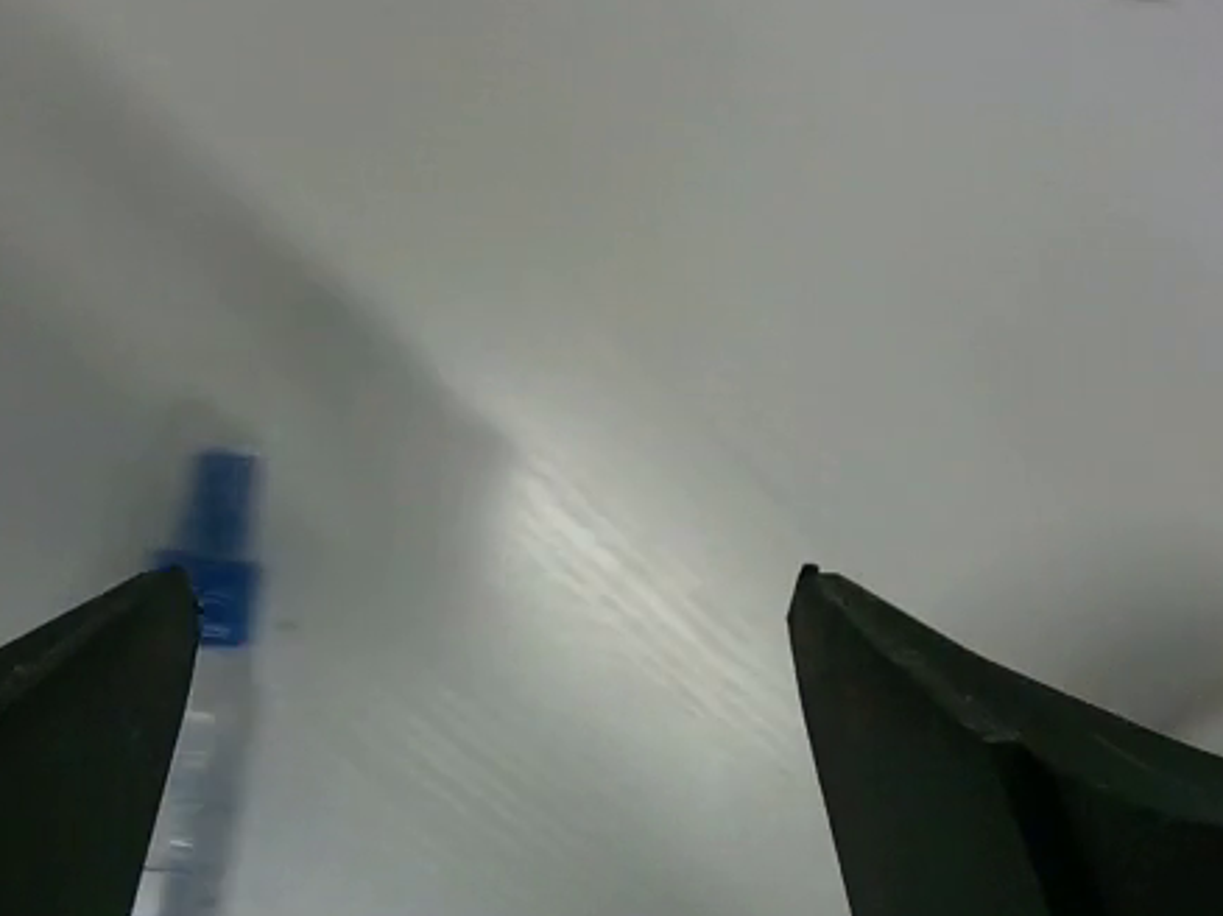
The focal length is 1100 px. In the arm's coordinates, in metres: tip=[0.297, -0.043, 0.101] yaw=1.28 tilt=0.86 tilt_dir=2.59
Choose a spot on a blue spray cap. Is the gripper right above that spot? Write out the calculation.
Blue spray cap: at (208, 551)
Going straight down, the gripper lands at: (379, 524)
Error right in the picture ≈ -0.037 m
Error up in the picture ≈ -0.004 m
Picture right, in the arm's axes = (cos(yaw), sin(yaw)) = (cos(1.28), sin(1.28)) = (0.287, 0.958)
Picture up, in the arm's axes = (-sin(yaw), cos(yaw)) = (-0.958, 0.287)
Move = error right × picture right + error up × picture up = -0.037 × (0.287, 0.958) + (-0.004) × (-0.958, 0.287) = (-0.007, -0.037) m
Target = tip + move = (0.297, -0.043) + (-0.007, -0.037) = (0.290, -0.080) m
Length of the move = √((-0.007)² + (-0.037)²) = 0.038 m
Lined up (within 0.02 m)? 0.038 ≥ 0.02, so no
